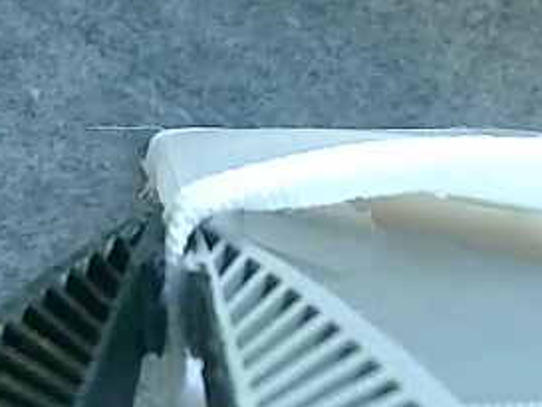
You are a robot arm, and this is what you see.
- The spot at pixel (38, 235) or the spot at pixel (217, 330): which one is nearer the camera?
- The spot at pixel (217, 330)
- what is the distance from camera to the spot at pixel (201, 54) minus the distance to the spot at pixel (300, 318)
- 208 mm
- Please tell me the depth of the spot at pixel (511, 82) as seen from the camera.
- 343 mm
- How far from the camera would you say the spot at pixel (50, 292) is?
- 119 mm
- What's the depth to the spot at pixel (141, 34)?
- 324 mm
